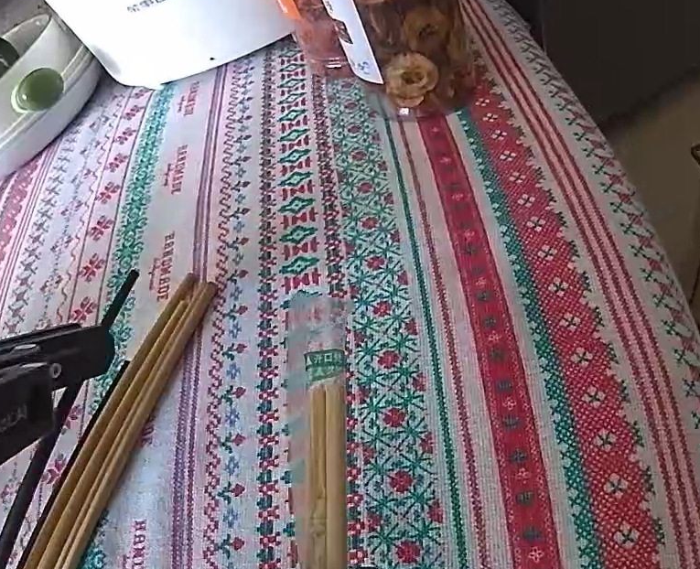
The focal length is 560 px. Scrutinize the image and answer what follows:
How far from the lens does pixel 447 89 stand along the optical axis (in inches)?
10.04

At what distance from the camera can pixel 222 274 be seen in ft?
0.797

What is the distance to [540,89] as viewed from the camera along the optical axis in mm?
257

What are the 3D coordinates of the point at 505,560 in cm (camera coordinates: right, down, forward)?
(4.5, 7.4, 13.9)

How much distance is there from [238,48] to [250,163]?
0.100m

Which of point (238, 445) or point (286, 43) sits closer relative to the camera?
point (238, 445)

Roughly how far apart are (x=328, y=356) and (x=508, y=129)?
0.506 ft

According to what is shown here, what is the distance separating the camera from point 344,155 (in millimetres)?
264

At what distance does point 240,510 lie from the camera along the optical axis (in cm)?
17.4

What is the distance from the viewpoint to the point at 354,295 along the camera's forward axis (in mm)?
214

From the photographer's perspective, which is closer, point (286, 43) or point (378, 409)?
point (378, 409)

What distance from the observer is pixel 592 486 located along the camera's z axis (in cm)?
14.2

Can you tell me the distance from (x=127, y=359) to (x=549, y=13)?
466mm

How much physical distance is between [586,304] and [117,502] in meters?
0.186

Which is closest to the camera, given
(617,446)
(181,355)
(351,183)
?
(617,446)

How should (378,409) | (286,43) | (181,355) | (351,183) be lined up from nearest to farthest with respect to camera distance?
(378,409) → (181,355) → (351,183) → (286,43)

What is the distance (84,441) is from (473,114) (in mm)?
226

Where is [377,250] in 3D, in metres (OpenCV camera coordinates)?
(0.011, -0.014, 0.223)

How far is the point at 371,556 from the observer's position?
152 millimetres

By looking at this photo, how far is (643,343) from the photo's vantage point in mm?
165

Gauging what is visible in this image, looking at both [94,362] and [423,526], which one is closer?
[423,526]

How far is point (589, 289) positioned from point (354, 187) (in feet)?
0.367

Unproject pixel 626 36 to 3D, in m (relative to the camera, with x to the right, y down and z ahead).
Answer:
(0.298, -0.297, 0.534)
